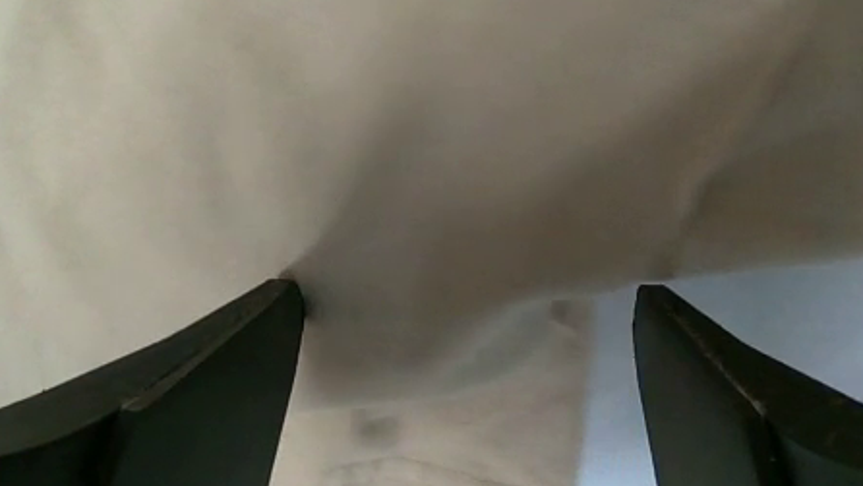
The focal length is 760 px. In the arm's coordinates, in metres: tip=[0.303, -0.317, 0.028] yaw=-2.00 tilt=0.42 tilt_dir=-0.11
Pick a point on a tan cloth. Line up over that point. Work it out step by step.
Tan cloth: at (473, 33)
Going straight down, the gripper lands at: (465, 293)
Offset right in the image ~ 0.002 m
Offset up in the image ~ 0.050 m
Image right, in the arm's axes = (cos(yaw), sin(yaw)) = (cos(-2.00), sin(-2.00)) = (-0.416, -0.909)
Image up, in the arm's axes = (-sin(yaw), cos(yaw)) = (0.909, -0.416)
Move = offset right * image right + offset up * image up = 0.002 * (-0.416, -0.909) + 0.050 * (0.909, -0.416) = (0.045, -0.023) m
Goal = tip + move = (0.303, -0.317) + (0.045, -0.023) = (0.348, -0.340) m
Length of the move = sqrt(0.045**2 + (-0.023)**2) = 0.051 m
Lined up to begin with (within 0.02 m)? 0.051 >= 0.02, so no
